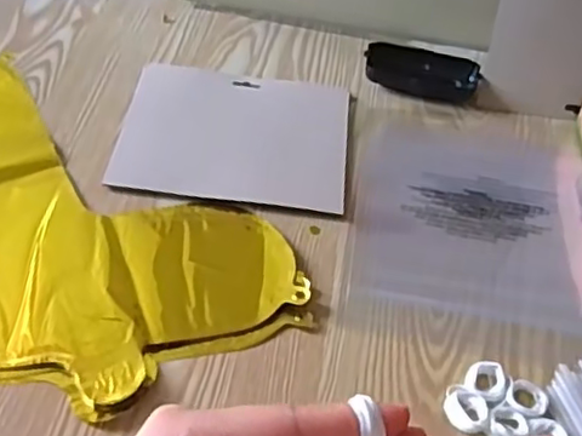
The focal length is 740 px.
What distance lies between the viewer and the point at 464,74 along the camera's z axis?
0.74 metres

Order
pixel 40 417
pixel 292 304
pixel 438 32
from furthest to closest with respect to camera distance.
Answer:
pixel 438 32
pixel 292 304
pixel 40 417

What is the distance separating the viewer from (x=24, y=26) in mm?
746

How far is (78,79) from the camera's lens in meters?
0.70

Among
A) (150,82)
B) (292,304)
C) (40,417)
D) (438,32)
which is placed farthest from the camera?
(438,32)

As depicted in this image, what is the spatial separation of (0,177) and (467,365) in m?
0.39

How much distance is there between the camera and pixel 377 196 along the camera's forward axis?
0.62m

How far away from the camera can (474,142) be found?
69.3cm

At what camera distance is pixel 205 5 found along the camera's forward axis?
2.648ft

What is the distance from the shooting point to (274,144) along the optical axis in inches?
25.94

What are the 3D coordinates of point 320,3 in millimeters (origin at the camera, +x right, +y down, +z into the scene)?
(31, -224, 764)

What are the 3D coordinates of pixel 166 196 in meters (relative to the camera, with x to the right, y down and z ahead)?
(-0.101, -0.017, 0.601)

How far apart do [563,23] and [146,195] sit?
41.4cm

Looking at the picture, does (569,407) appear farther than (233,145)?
No

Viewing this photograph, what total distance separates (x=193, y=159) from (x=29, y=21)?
0.869 feet

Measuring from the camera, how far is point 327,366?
1.641 ft

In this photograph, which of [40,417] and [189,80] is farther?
[189,80]

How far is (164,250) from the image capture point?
1.819ft

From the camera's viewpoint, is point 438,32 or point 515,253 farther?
point 438,32

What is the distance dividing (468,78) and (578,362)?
0.32 metres

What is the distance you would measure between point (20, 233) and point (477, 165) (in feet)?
1.28

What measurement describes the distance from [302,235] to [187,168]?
119mm

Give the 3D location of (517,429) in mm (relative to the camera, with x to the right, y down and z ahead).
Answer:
(143, 134, 475)
